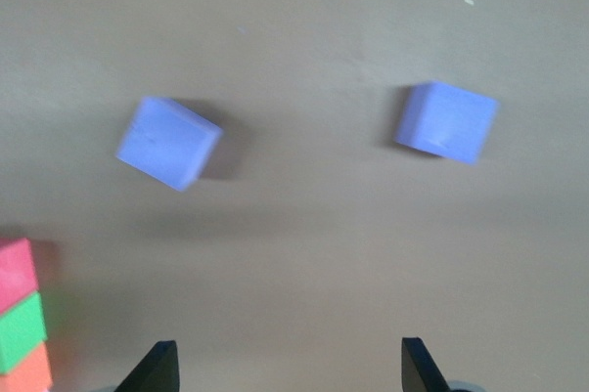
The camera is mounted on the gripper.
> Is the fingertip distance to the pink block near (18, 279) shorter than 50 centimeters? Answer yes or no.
Yes
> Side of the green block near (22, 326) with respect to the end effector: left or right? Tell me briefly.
The green block near (22, 326) lies to the gripper's left.
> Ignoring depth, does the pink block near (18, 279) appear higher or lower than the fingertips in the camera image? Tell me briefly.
The pink block near (18, 279) is higher in the camera image.
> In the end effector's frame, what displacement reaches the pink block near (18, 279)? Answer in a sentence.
Move the gripper 29.3 centimeters left, 3.9 centimeters down and 22.2 centimeters forward.
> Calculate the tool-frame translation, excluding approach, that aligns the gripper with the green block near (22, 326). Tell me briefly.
The gripper should go 29.6 centimeters left and 9.2 centimeters down.
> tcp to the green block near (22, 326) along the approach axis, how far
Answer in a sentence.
The approach depth from the fingertips to the green block near (22, 326) is about 22.6 centimeters.
